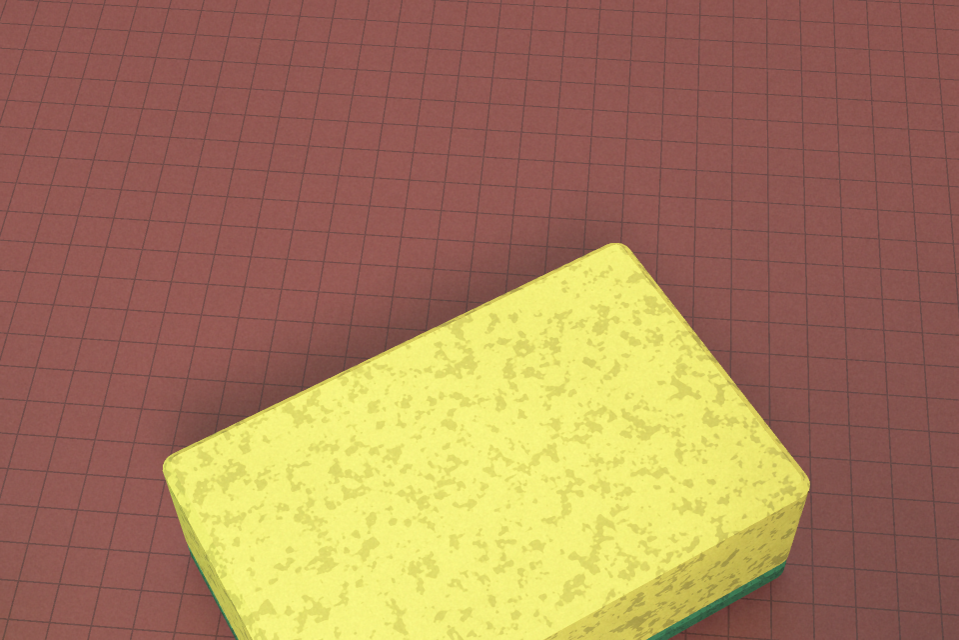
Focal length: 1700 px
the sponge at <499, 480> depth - 34.0 centimetres
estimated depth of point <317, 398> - 35.1 centimetres
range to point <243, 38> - 46.2 centimetres
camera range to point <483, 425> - 34.7 centimetres
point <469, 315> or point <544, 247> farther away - point <544, 247>
